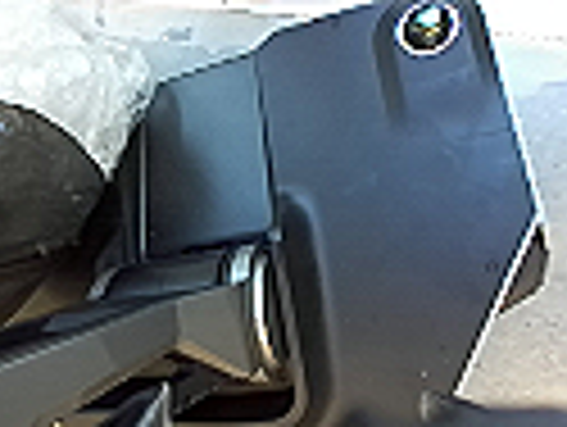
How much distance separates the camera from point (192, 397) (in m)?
0.298

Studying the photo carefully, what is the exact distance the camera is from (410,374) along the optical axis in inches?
14.53

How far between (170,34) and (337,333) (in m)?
0.715

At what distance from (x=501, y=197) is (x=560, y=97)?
0.361 metres

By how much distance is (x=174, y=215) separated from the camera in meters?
0.511

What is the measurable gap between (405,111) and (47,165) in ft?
1.146

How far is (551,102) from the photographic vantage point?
2.103 ft

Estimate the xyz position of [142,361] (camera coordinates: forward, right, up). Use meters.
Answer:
(0.242, -0.086, -0.090)

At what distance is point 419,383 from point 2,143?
0.413 m

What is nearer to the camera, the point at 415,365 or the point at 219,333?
the point at 219,333

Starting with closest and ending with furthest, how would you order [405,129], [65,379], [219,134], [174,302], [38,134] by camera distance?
[65,379], [174,302], [38,134], [405,129], [219,134]

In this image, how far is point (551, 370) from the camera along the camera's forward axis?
63.0 cm

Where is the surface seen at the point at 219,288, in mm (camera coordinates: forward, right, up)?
(322, -51, -60)

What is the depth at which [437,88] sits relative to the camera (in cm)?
41.5

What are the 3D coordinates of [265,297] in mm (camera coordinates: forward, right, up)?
(360, -17, -74)

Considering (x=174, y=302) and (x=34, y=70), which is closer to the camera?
(x=174, y=302)

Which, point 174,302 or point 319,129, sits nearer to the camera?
point 174,302

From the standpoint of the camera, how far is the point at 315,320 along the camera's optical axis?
395 millimetres

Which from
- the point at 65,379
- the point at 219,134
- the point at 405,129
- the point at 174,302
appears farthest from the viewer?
the point at 219,134

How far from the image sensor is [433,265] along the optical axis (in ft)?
1.277

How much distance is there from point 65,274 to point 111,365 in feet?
0.898

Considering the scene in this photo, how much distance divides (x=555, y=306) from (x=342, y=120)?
0.450 m

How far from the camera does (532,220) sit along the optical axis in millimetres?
375
